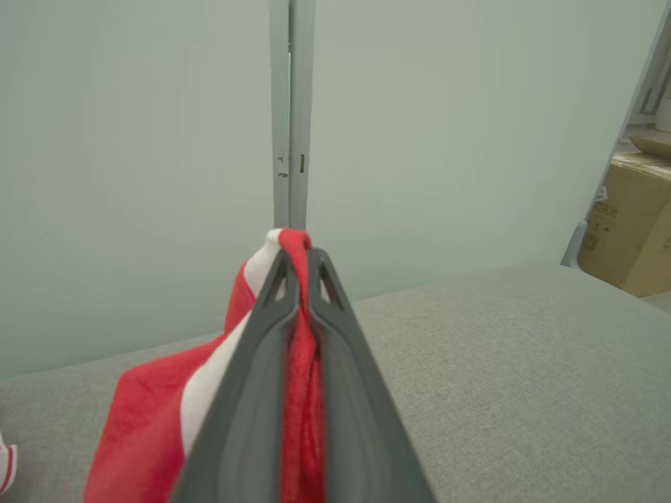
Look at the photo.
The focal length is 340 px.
point (604,177) depth ... 99.3 cm
point (636,484) observed depth ... 25.5 cm
spatial distance point (121,241) to point (615,243) ... 122.6 cm
sensor-to-point (399,77) distance ... 59.8 cm
